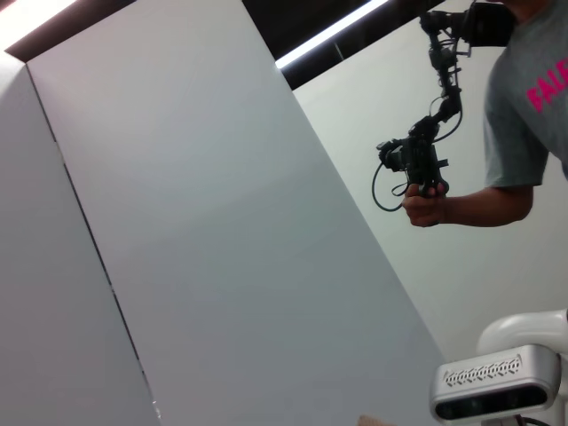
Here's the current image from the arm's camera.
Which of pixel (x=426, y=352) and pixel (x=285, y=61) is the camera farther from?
Pixel (x=285, y=61), it's more distant.
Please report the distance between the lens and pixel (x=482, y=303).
I'd say 7.4 ft.
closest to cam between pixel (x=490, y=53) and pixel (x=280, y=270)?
Pixel (x=280, y=270) is closer.
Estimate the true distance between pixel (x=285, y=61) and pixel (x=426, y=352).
Just about 9.5 ft.
